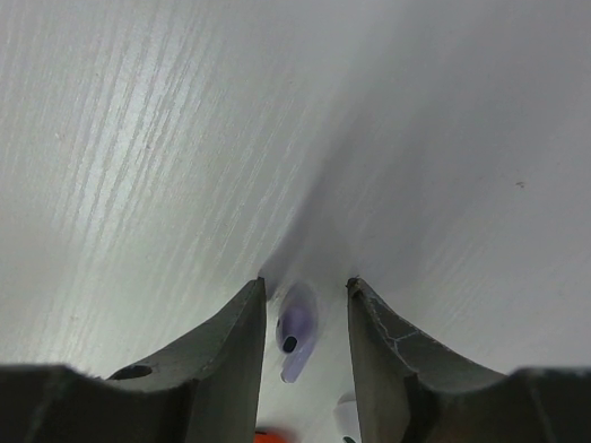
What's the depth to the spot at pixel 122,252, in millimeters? 149
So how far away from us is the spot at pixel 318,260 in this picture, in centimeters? 14.6
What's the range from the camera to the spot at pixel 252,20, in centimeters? 12.2
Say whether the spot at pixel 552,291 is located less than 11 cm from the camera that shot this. no
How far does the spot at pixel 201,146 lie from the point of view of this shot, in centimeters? 13.5
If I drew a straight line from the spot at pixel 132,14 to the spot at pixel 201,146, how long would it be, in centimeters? 3.9
